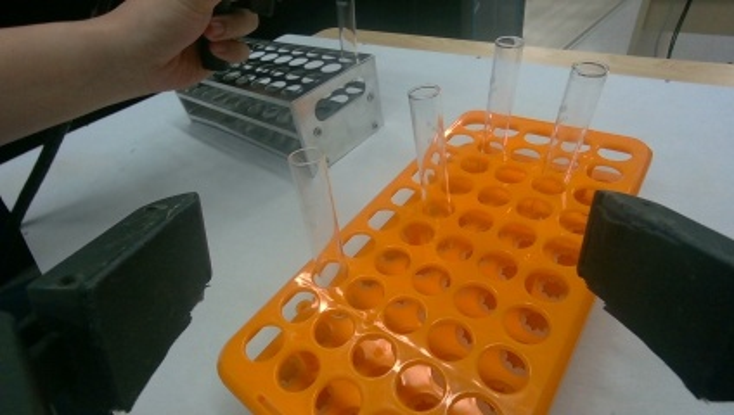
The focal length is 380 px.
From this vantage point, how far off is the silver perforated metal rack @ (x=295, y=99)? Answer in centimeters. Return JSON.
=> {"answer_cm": 29.7}
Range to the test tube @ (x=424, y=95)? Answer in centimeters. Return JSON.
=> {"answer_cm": 17.1}
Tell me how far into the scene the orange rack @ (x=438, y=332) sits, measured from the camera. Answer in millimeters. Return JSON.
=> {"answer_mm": 159}
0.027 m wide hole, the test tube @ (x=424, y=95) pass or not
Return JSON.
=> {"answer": true}
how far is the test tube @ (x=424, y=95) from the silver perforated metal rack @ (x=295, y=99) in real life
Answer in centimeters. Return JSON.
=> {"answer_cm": 15.5}
